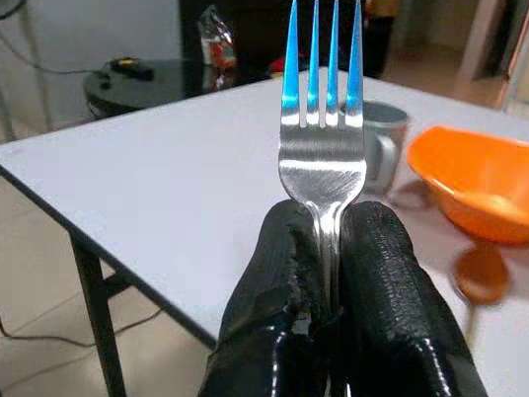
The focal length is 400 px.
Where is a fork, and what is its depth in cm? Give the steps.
Location: (321, 149)
Edges: (279, 155), (364, 155)
Size in pixels = 364 - 279 = 85 px
Real size ~ 2.4 cm
Depth = focal length * real size / size in pixels = 400 * 2.4 / 85 = 11.3 cm
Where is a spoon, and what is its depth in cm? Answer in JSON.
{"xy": [477, 288], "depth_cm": 29.9}
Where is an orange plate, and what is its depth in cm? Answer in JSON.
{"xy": [511, 192], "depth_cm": 40.1}
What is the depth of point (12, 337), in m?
0.923
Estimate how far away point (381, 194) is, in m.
0.407
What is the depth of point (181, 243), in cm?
33.5
